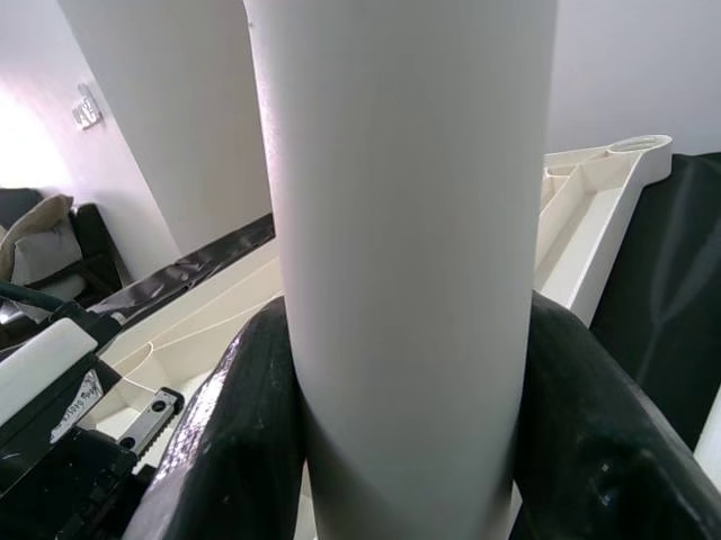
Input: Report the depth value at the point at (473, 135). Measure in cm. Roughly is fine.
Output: 5 cm.
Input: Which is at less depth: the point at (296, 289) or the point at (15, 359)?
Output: The point at (296, 289).
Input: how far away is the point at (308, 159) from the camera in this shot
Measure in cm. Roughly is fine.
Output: 6 cm.
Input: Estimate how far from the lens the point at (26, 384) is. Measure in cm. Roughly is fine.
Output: 10 cm.
